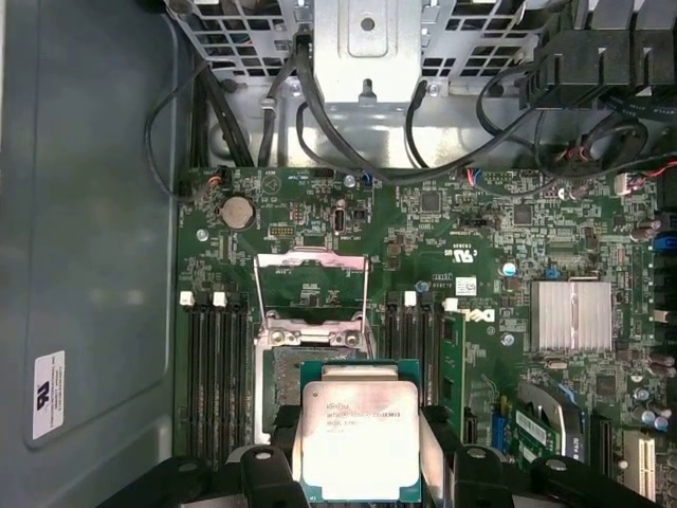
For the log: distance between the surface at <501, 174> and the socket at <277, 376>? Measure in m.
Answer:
0.191 meters
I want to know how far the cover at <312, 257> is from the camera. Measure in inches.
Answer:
That's 8.7 inches.
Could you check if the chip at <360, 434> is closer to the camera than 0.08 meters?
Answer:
no
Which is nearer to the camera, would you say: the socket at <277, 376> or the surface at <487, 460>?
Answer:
The surface at <487, 460> is nearer the lens.
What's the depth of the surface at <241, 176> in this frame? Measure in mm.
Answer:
The camera is 271 millimeters from the surface at <241, 176>.
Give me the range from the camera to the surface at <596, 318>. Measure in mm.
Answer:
Around 249 millimeters.
